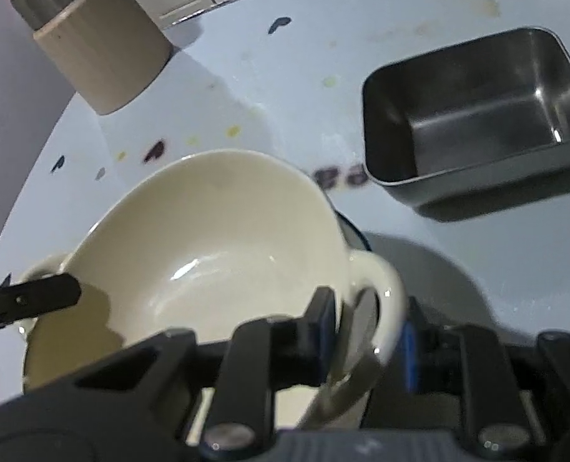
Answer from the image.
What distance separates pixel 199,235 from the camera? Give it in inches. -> around 9.1 inches
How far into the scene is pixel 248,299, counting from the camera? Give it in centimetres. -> around 20.9 centimetres
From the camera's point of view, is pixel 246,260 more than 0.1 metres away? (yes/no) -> yes
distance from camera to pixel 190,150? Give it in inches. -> around 17.5 inches
